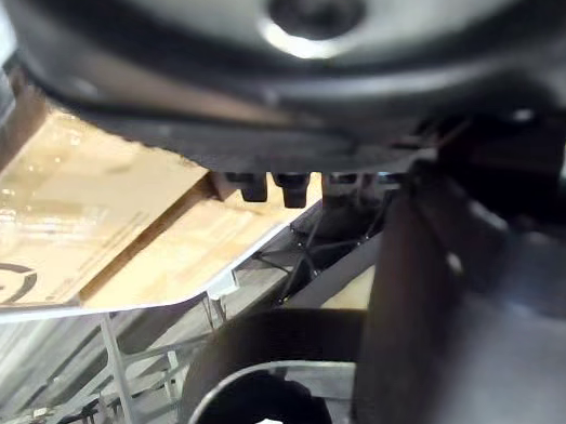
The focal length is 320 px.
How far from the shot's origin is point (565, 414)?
41mm

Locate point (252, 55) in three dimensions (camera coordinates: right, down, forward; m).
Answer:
(-0.004, -0.021, 0.046)

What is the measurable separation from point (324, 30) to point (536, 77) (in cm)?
3.1

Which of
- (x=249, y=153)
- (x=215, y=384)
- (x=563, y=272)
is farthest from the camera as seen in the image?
(x=215, y=384)

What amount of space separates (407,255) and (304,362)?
0.091 m

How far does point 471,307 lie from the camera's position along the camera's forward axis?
0.134 ft

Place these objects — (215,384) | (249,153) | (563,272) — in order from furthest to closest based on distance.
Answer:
(215,384) > (249,153) > (563,272)

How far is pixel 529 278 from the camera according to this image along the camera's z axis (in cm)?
3.8

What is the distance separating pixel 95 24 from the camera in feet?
0.154

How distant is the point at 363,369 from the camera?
73 millimetres

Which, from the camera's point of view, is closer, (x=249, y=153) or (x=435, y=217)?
(x=435, y=217)

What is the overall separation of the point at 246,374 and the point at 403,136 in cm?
12.3

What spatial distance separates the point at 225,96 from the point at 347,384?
13.0cm

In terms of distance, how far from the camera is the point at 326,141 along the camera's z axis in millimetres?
60

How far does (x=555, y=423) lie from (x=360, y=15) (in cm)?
6.3

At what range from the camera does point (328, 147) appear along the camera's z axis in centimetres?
6.5

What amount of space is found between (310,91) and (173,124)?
24 mm

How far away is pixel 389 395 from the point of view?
5.9 cm

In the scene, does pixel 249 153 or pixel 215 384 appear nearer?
pixel 249 153

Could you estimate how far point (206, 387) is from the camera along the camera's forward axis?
13.9 centimetres

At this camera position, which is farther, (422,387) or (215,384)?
(215,384)

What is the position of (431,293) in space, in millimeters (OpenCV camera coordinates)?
(23, 13, 47)

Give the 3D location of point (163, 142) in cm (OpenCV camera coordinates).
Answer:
(-2.2, -1.3, 6.5)
